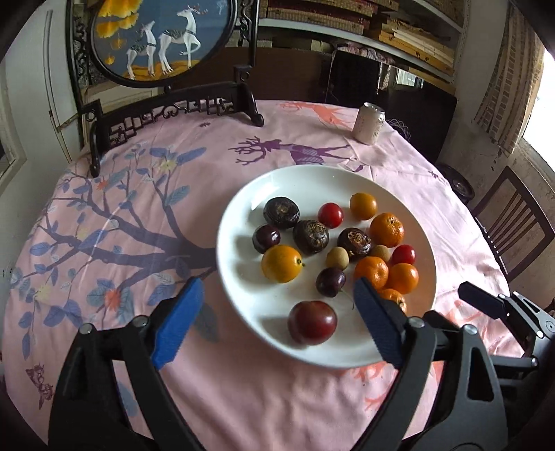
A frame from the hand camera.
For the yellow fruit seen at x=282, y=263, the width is 3.6cm.
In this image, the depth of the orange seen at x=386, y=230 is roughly 22.5cm.
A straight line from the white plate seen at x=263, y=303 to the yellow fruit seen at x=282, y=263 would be 4.1cm long.
